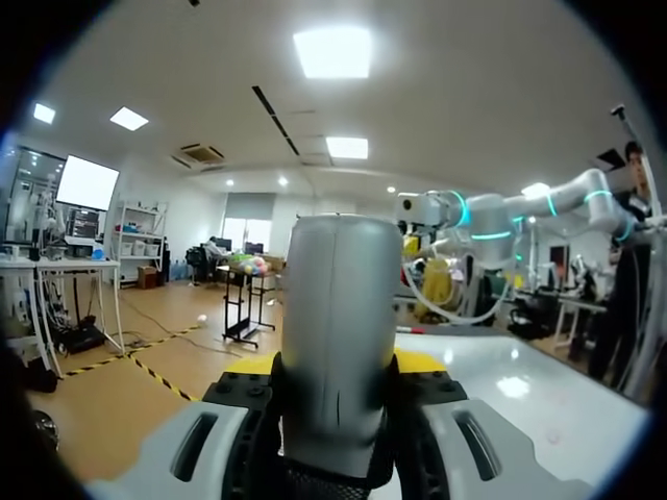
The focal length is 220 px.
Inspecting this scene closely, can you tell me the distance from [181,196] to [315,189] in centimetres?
316.0

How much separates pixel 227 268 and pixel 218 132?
219.0 centimetres

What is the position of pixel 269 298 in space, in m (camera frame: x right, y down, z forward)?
(-1.373, 0.799, 4.172)

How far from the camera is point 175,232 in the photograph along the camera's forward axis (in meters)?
3.933

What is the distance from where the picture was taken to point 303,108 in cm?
215.8

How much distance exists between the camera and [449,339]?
0.524 meters

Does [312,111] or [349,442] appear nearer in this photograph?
[349,442]

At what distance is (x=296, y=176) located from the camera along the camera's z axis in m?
4.193

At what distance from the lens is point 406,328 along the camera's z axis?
59.4 centimetres

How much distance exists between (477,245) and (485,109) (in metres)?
2.293

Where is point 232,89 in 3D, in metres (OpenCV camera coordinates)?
(-1.148, -1.836, 1.656)

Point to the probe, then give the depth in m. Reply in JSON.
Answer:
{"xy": [338, 333], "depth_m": 0.075}

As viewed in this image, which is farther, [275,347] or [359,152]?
[359,152]

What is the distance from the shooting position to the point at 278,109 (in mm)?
2155

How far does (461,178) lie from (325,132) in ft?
8.338

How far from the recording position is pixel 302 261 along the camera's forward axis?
8.1cm

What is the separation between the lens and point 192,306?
2695 millimetres

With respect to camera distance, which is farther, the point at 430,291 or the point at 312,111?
the point at 430,291
